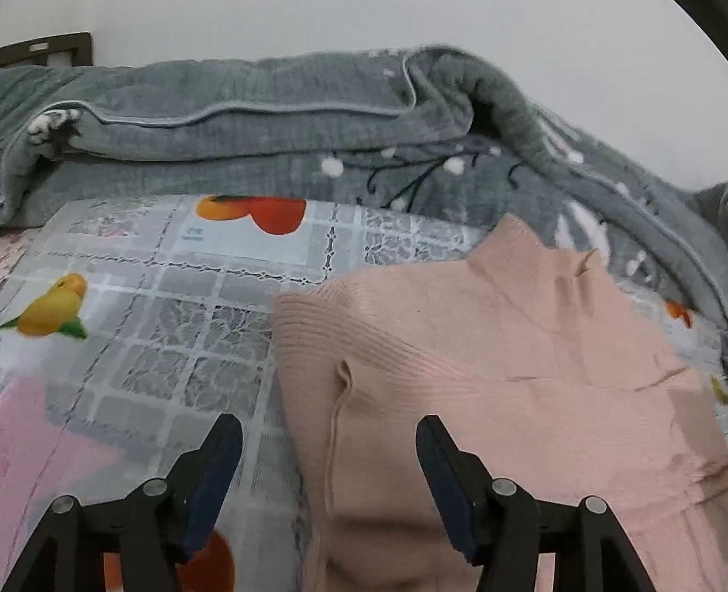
- Can you tell how far the pale pink ribbed knit sweater @ (527, 349) is from the camera? Tell me briefly.
- I'd say 0.195 m.
- From the viewpoint of this shot, is the point at (185, 576) under 0.033 m away? Reply YES or NO.
- NO
- Camera distance of the point at (287, 80)? Tell me briefly.
- Approximately 0.292 m.
- Tell me the distance between the camera and the point at (376, 174). Tell me briefly.
- It's roughly 0.292 m from the lens.
- I'd like the distance from the camera to the point at (405, 167). Tell me briefly.
- Close to 0.290 m.
- distance camera the point at (449, 359)
Tell me briefly.
- I'd estimate 0.173 m.
